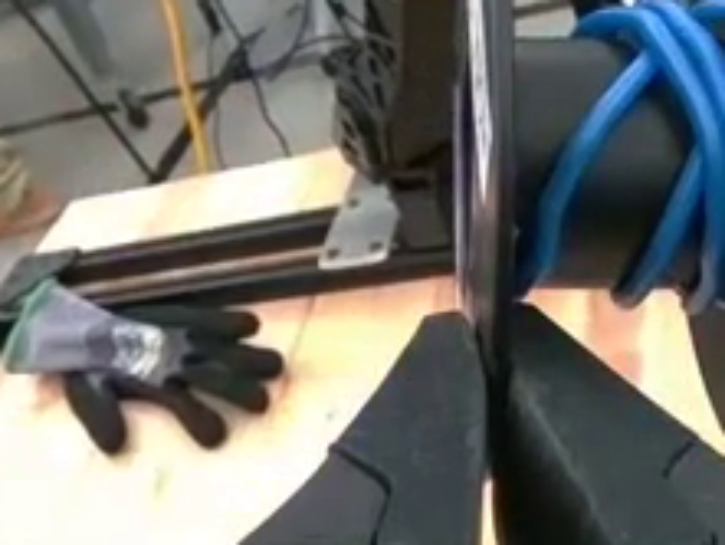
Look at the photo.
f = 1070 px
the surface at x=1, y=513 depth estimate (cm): 68.3
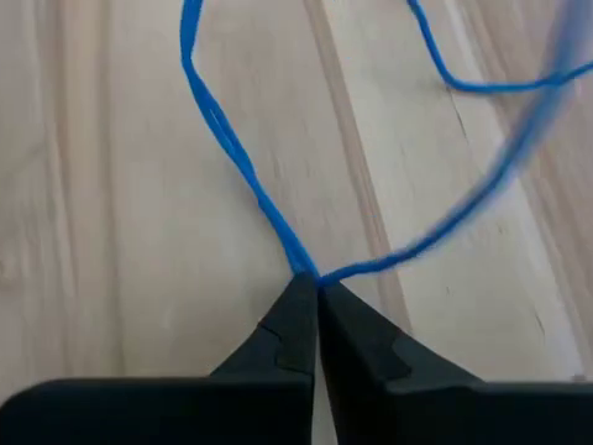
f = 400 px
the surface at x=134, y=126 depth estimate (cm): 11.3
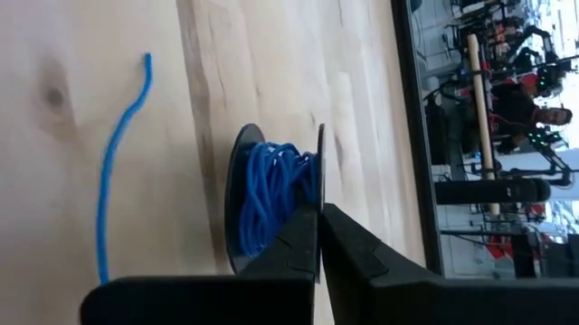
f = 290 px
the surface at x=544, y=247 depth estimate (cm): 205.3
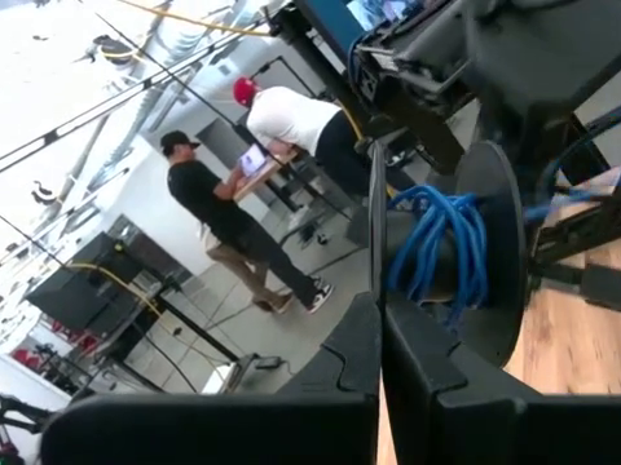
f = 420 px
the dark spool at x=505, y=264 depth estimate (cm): 12.4
